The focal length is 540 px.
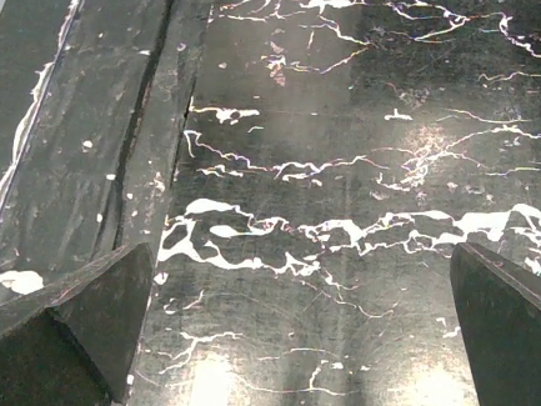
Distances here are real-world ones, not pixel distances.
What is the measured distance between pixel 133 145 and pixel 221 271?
10.6cm

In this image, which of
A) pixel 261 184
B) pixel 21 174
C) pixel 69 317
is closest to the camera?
pixel 69 317

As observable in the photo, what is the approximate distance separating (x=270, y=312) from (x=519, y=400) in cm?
19.4

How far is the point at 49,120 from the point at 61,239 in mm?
84

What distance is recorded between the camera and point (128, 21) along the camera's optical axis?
0.390 meters

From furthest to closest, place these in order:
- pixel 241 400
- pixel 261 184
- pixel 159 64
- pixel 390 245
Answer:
pixel 159 64 > pixel 261 184 > pixel 390 245 > pixel 241 400

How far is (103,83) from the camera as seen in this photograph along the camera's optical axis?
368 mm

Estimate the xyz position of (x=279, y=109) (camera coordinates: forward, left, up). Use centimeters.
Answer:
(34.3, -0.6, 5.9)

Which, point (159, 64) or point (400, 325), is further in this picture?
point (159, 64)

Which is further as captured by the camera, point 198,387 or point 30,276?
point 30,276

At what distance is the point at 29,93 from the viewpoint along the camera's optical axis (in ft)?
1.200

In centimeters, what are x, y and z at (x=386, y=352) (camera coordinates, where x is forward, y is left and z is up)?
(27.4, -5.9, -7.6)

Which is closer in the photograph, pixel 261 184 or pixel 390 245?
pixel 390 245

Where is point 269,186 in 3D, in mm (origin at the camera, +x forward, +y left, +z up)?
(320, 0, 10)

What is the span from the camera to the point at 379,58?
0.351 meters

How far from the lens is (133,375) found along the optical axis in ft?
0.934

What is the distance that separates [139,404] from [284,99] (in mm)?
194

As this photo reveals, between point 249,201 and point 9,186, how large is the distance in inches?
5.83

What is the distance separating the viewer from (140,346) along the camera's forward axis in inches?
11.39

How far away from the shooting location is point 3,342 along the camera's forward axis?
0.272 ft

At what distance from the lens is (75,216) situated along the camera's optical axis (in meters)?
0.329

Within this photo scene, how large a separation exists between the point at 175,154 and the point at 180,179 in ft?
0.071

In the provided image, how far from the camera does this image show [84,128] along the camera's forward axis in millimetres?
354
